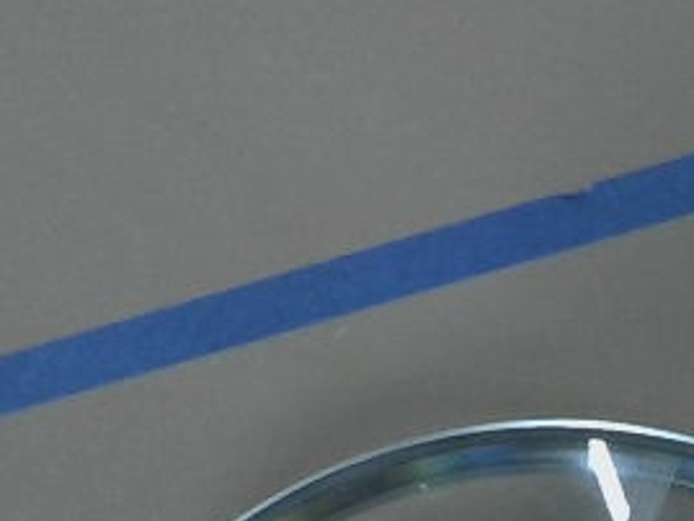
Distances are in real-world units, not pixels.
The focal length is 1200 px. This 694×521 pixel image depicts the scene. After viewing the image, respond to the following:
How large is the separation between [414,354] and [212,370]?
3.5cm

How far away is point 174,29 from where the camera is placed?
0.221 m

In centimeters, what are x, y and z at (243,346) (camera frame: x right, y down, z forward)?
(-1.8, 1.5, 21.2)

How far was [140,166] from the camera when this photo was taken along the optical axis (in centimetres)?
21.9

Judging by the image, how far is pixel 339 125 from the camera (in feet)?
0.703

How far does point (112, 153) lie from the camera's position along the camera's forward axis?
0.220 m

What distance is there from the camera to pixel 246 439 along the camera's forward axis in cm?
20.9

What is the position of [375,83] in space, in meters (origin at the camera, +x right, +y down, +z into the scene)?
(0.005, -0.031, 0.214)

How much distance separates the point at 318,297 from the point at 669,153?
66 mm

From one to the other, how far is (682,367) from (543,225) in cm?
3.4

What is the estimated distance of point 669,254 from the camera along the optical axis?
20.2 centimetres

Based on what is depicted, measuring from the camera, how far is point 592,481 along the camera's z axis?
7.74 inches

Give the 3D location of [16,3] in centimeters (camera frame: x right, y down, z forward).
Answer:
(-5.9, -4.6, 22.6)

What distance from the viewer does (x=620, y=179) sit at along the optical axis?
205 millimetres

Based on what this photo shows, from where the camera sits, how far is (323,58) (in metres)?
0.216

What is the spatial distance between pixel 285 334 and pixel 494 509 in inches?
1.85
